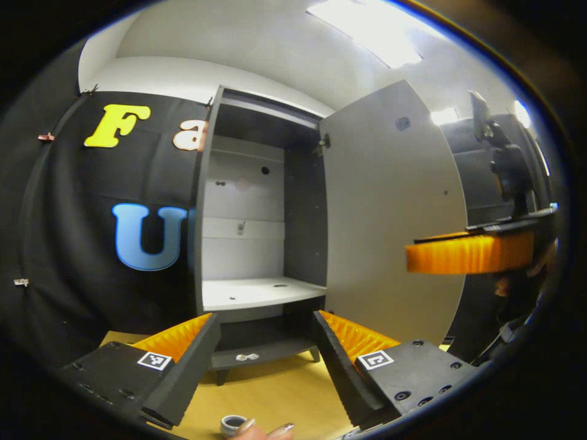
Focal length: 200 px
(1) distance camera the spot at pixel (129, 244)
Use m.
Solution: 0.555 m
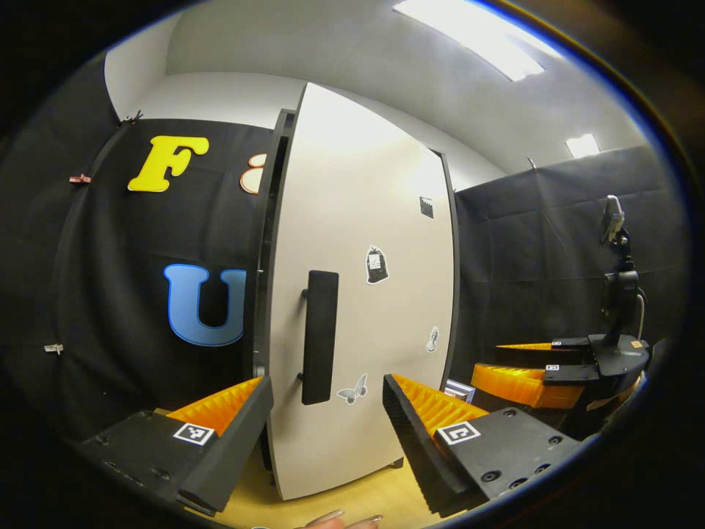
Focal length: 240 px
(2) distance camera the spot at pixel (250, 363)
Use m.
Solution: 0.288 m
